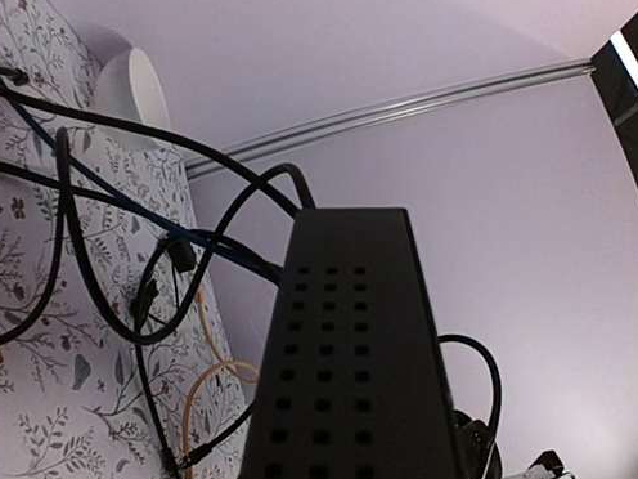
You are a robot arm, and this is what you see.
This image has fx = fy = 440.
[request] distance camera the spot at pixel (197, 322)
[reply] 0.61 meters
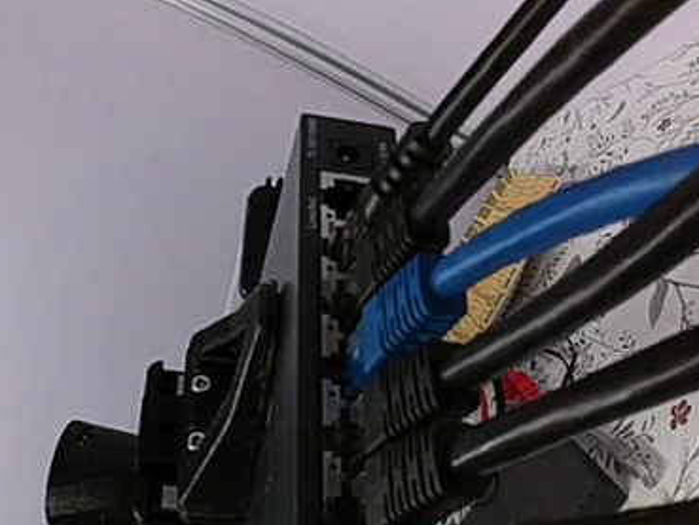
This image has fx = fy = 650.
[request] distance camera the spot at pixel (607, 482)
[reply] 0.33 meters
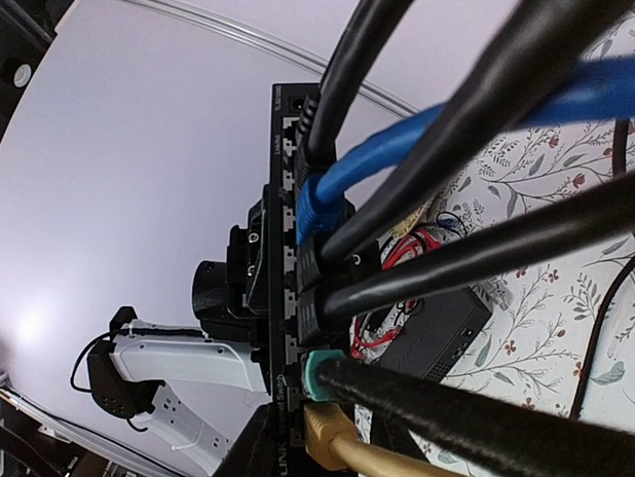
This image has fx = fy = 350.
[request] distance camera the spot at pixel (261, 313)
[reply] 0.20 meters
